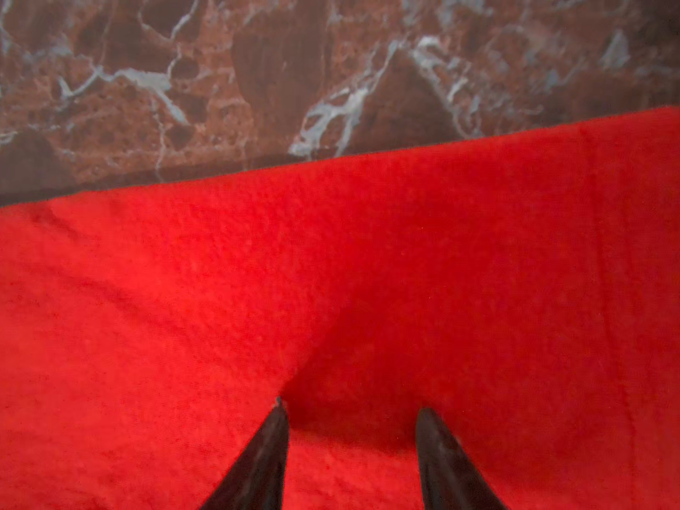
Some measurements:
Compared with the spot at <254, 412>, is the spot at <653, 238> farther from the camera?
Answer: no
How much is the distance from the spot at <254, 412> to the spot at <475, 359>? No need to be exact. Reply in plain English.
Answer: My estimate is 8cm.
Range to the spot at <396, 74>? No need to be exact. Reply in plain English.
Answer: Roughly 9cm from the viewpoint.
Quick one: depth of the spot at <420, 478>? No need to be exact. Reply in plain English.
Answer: Close to 9cm.
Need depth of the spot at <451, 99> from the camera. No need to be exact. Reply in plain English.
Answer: Around 8cm.
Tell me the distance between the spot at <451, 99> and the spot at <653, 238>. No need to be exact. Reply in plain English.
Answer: Estimated: 6cm.
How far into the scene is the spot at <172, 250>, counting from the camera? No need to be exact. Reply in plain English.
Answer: 10cm, roughly.
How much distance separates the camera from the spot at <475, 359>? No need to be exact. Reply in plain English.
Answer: Estimated at 9cm.
